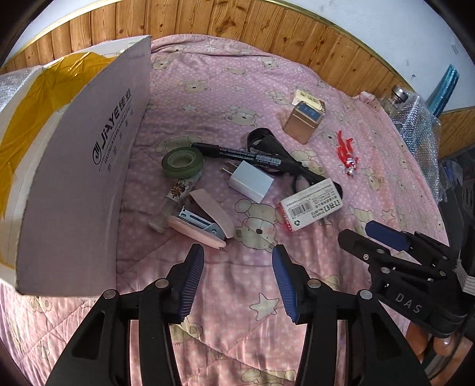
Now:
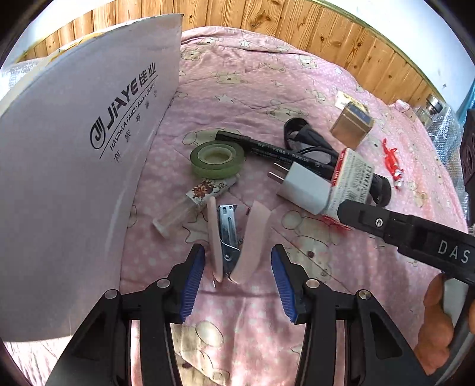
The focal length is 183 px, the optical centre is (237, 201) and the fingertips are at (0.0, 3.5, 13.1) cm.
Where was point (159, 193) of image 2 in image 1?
[140, 193]
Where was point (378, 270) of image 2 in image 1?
[324, 244]
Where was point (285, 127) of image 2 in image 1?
[248, 136]
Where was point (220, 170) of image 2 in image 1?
[185, 171]
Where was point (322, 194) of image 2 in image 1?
[265, 185]
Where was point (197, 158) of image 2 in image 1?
[167, 164]
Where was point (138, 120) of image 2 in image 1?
[121, 137]
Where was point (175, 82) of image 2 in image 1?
[147, 96]
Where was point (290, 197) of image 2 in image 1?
[238, 188]
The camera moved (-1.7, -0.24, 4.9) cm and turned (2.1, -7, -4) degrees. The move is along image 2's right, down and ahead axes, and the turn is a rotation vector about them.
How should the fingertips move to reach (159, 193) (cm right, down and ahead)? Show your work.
Same point in image 1: (140, 193)
Lens distortion: too large to triangulate
Depth ≈ 14.4 cm
Right of the camera ≈ -6.6 cm
Down from the camera ≈ -0.6 cm
Offset = (right, down, depth) - fingertips = (-6.6, -0.6, 14.4) - (0.0, 3.5, 13.1) = (-6.6, -4.1, 1.3) cm
If I closed now, would that point be between the fingertips? no
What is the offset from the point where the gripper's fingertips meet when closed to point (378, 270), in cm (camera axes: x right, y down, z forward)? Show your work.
Same point in image 1: (324, 244)
Lens distortion: too large to triangulate
Depth ≈ 13.3 cm
Right of the camera ≈ 14.2 cm
Down from the camera ≈ 7.0 cm
Offset = (right, down, depth) - fingertips = (14.2, 7.0, 13.3) - (0.0, 3.5, 13.1) = (14.2, 3.5, 0.2) cm
If I closed now, would that point be between the fingertips? no
